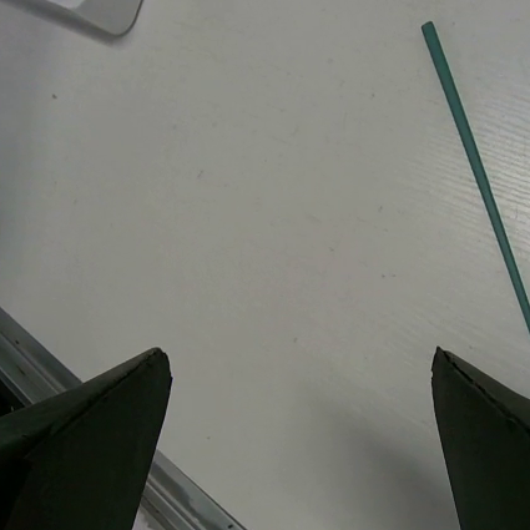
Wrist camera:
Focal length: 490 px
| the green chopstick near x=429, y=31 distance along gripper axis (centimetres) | 22 |
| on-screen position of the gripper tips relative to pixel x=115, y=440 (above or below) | above |
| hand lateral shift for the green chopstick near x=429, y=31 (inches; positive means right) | 3 |
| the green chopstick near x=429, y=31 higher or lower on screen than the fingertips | higher |
